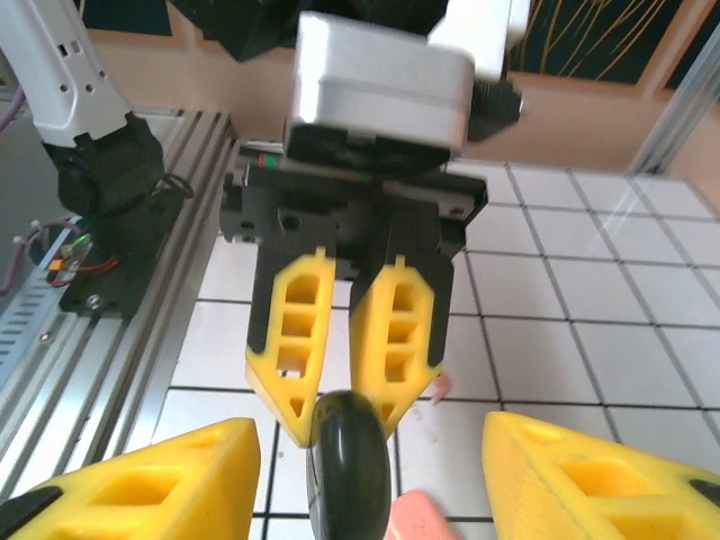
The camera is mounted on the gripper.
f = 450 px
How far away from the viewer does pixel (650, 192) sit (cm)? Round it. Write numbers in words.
sixty-eight centimetres
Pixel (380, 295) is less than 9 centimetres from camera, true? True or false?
false
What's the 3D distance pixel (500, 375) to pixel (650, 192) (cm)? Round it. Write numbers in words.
forty-six centimetres
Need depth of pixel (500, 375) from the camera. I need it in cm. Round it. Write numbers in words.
forty-three centimetres
